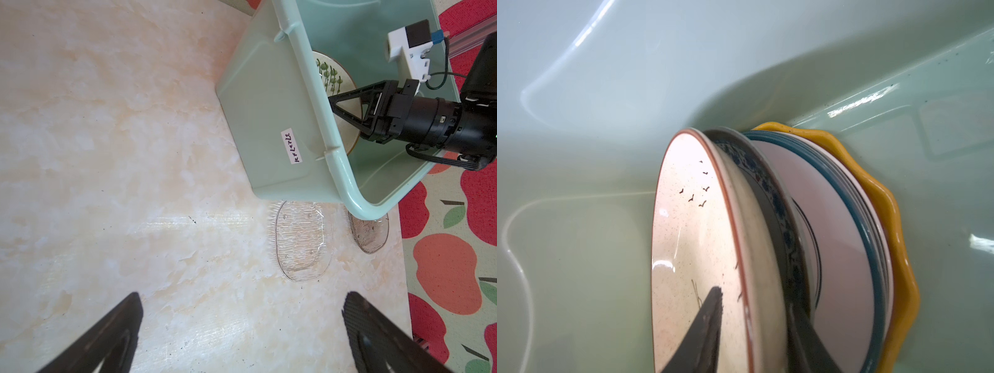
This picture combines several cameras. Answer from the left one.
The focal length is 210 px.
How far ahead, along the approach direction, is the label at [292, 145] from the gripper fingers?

Roughly 16.6 cm ahead of the tips.

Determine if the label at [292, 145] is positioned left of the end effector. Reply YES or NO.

NO

